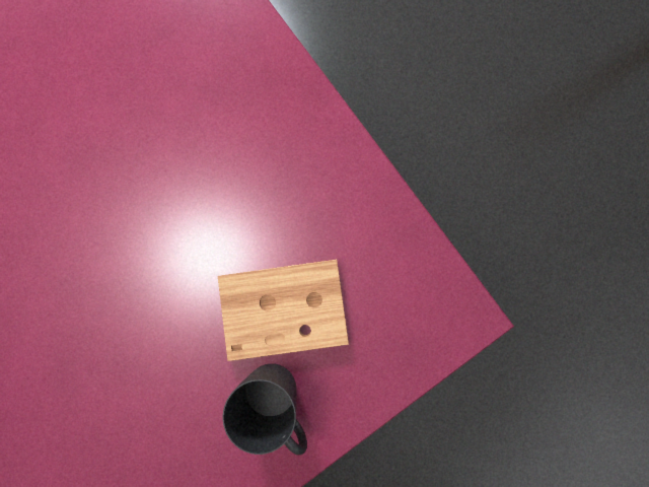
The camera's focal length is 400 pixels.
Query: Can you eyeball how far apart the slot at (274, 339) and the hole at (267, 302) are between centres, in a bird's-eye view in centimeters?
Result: 4.5 cm.
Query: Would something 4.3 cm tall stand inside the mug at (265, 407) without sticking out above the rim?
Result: Yes.
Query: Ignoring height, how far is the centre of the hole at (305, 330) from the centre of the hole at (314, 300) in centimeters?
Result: 3.8 cm.
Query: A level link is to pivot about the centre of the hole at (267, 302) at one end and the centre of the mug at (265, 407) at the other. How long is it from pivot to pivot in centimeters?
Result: 10.7 cm.
